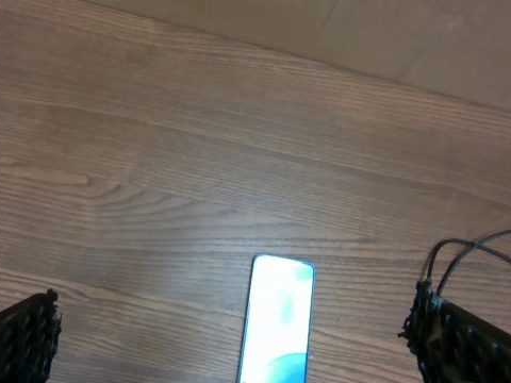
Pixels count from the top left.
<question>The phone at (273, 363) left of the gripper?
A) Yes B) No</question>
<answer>B) No</answer>
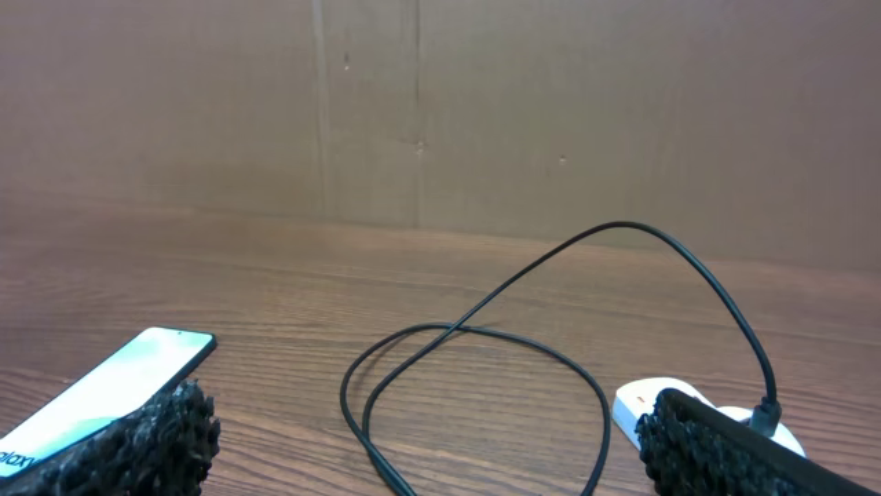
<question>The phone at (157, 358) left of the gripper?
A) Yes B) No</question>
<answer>A) Yes</answer>
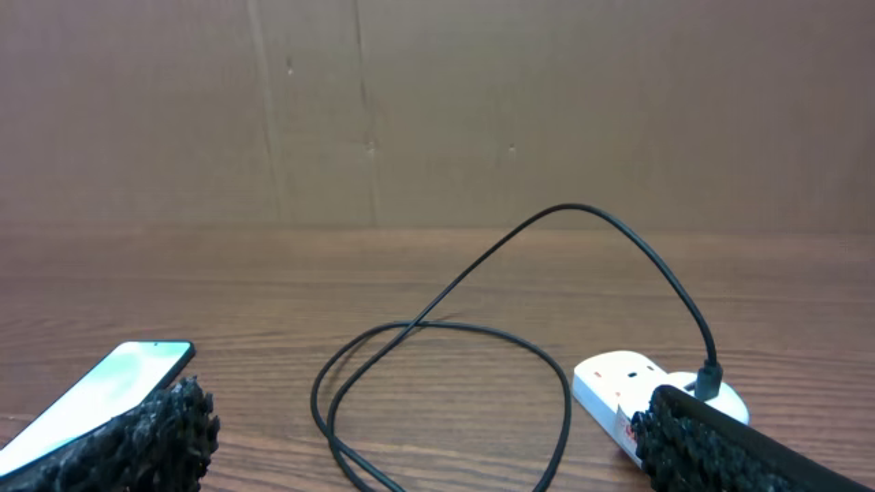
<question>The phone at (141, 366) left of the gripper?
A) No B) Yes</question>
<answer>B) Yes</answer>
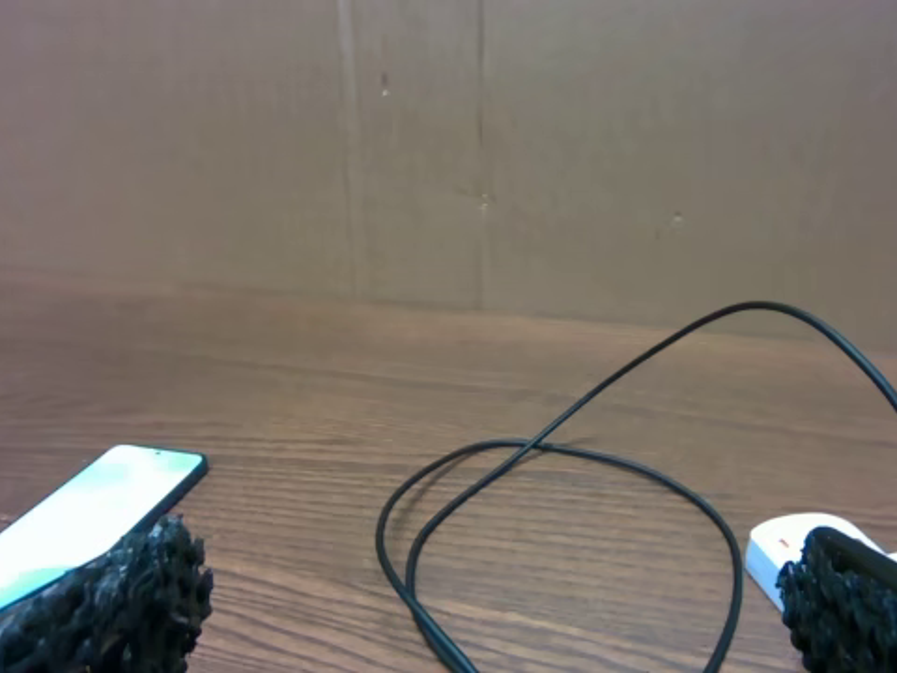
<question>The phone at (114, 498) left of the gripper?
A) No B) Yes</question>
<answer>B) Yes</answer>
